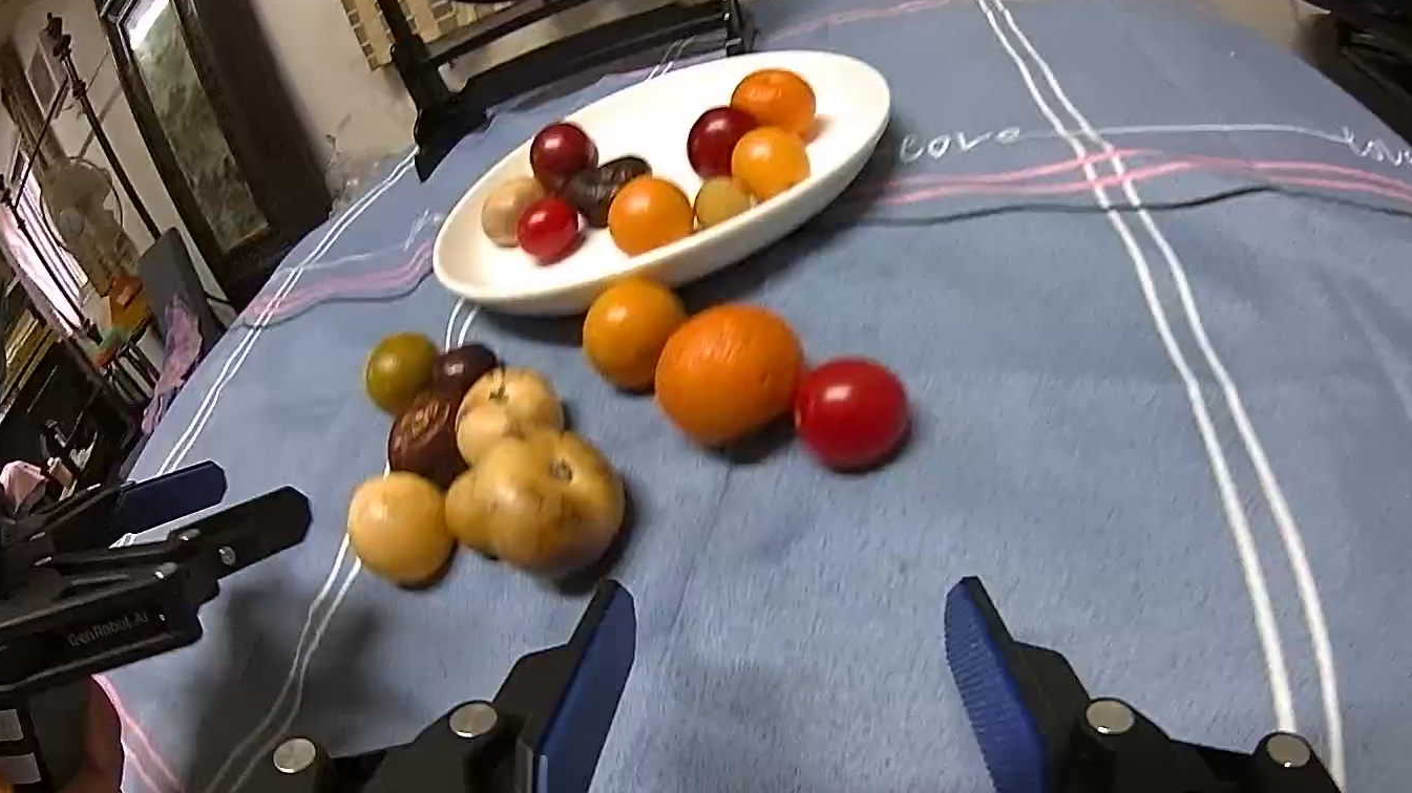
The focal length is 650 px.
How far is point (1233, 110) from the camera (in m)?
0.26
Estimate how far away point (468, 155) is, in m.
0.51
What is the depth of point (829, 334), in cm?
22.3
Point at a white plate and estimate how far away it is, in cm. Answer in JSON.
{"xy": [646, 120], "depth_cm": 39.1}
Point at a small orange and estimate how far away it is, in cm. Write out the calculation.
Location: (728, 371)
Endpoints: (660, 405), (796, 337)
Size in pixels = √((796 - 660)² + (405 - 337)²) = 152 px
Physical size ≈ 4.4 cm
Depth = focal length × physical size / size in pixels = 650 × 4.4 / 152 = 18.8 cm
